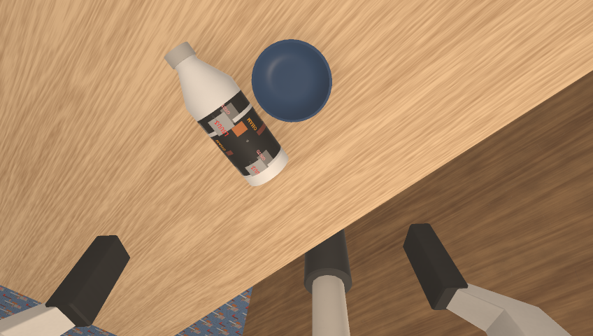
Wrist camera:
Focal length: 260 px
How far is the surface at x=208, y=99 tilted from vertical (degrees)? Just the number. 74
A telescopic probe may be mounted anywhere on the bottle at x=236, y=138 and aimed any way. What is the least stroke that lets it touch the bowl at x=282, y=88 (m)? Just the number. 0.008
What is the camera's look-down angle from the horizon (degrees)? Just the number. 59
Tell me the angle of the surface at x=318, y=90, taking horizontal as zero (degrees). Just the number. 39
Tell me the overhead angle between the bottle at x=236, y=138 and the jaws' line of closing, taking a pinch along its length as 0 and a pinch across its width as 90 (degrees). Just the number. 59
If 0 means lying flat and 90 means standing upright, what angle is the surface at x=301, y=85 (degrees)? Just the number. 0
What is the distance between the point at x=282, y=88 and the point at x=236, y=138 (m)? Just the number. 0.085
